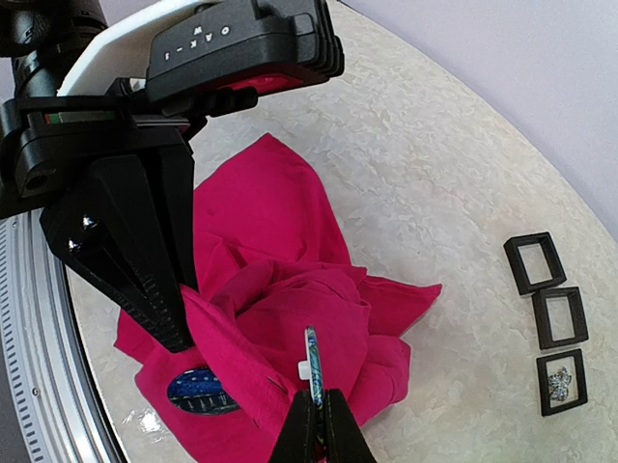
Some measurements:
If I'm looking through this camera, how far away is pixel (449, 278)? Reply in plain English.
The distance between the lens and pixel (449, 278) is 345 millimeters.

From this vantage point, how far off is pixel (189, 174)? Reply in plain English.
From where the picture was taken, pixel (189, 174) is about 130 millimeters away.

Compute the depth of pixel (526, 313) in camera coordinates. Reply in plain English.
Pixel (526, 313) sits 321 millimeters from the camera.

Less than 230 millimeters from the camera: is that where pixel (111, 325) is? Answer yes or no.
No

